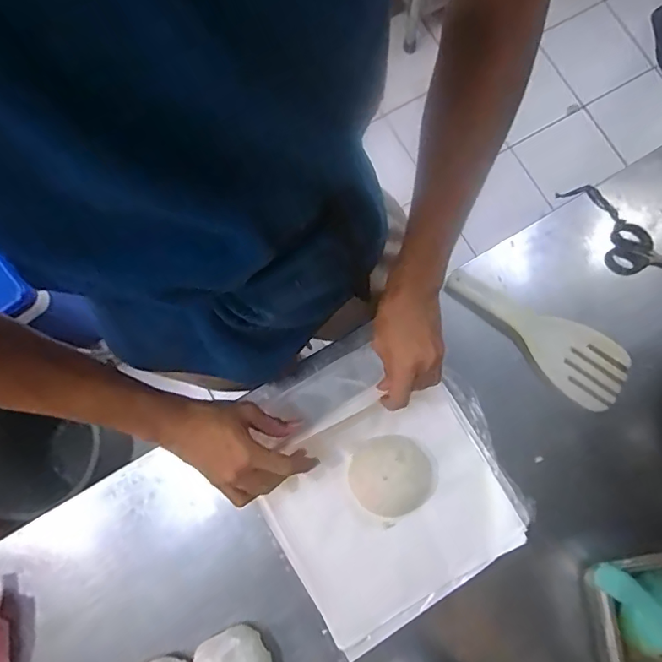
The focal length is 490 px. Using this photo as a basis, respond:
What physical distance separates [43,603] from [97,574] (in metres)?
0.057

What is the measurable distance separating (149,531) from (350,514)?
0.265m

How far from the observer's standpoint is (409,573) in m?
0.556

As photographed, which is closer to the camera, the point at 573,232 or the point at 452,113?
the point at 452,113

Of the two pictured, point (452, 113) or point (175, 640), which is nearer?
point (452, 113)

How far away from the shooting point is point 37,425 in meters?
1.409

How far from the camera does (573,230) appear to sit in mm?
669

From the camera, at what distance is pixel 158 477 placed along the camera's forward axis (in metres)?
0.670

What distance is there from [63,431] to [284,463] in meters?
1.189

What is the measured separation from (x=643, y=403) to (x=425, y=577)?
383mm

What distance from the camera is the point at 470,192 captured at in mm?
445

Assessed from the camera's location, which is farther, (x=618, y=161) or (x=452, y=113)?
(x=618, y=161)

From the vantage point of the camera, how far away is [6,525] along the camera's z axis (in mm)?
1205

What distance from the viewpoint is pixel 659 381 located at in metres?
0.628

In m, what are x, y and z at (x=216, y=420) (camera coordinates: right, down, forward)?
(-0.110, 0.088, 0.489)

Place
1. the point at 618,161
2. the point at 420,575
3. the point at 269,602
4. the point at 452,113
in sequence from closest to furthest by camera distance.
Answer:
the point at 452,113
the point at 420,575
the point at 269,602
the point at 618,161

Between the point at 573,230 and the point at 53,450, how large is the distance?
1.395m

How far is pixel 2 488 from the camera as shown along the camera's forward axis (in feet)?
4.093

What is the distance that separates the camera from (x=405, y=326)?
48.7cm

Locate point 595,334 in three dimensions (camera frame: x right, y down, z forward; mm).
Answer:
(347, 5, 616)

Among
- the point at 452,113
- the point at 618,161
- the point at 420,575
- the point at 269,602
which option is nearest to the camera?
the point at 452,113

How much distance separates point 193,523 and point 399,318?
1.320ft

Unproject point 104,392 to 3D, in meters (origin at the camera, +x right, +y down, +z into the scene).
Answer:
(-0.197, 0.055, 0.449)
